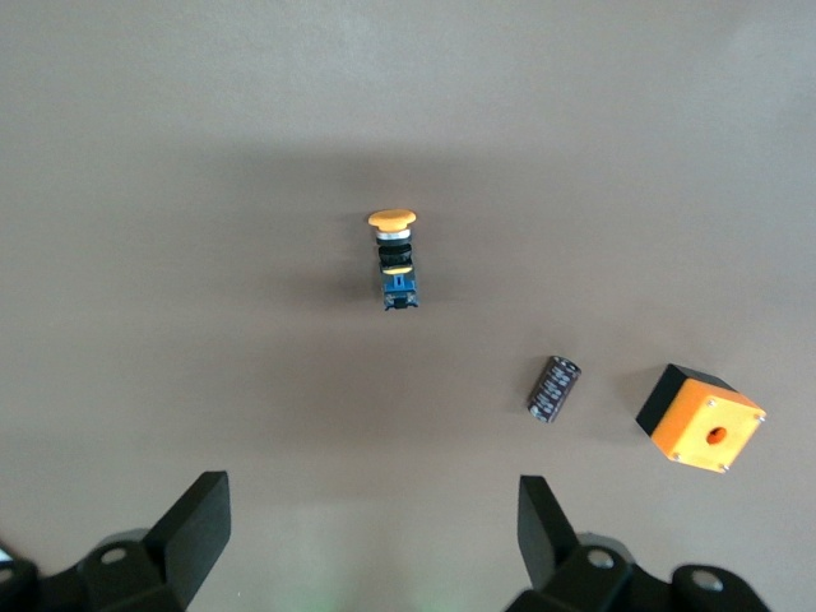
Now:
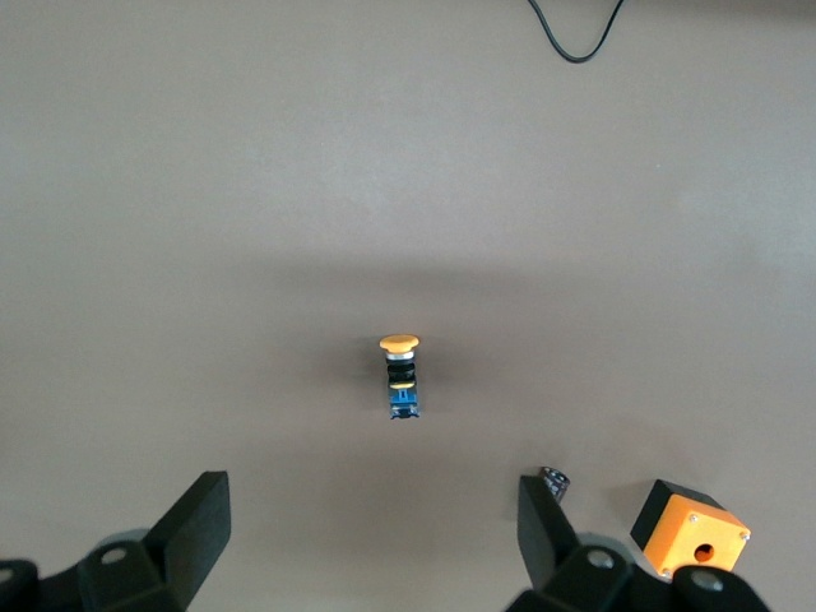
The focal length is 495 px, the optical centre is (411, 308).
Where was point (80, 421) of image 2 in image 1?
[13, 327]
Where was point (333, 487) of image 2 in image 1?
[322, 387]
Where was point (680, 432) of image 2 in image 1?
[698, 314]
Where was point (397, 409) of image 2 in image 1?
[392, 299]
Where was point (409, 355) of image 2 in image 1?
[405, 233]
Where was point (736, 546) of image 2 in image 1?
[749, 427]
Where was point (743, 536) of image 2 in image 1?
[758, 417]
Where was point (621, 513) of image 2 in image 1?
[630, 397]
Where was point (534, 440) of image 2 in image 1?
[544, 327]
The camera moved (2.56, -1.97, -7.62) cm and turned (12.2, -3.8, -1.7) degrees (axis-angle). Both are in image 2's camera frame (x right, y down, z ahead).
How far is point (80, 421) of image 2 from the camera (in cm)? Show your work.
In image 1: (13, 327)
Lens distortion: small
With the camera's turn undone = (13, 327) rotated by (-12.2, 3.8, 1.7) degrees = (52, 420)
Parallax in x = 52 − 80 = -28 px
Pixels from centre = 52 − 411 = -359 px
Depth = (focal length × move right − pixels from centre × move ahead) / parallax = (495 × 2.56 − (-359) × (-7.62)) / (-28) = (1267.2 − 2735.58) / (-28) = -1468.38 / (-28) = 52.4 cm
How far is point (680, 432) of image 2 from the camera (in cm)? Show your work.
In image 1: (698, 314)
Lens distortion: small
With the camera's turn undone = (698, 314) rotated by (-12.2, 3.8, 1.7) degrees = (751, 434)
Parallax in x = 751 − 680 = 71 px
Pixels from centre = 751 − 411 = 340 px
Depth = (focal length × move right − pixels from centre × move ahead) / parallax = (495 × 2.56 − 340 × (-7.62)) / 71 = (1267.2 − (-2590.8)) / 71 = 3858 / 71 = 54.3 cm
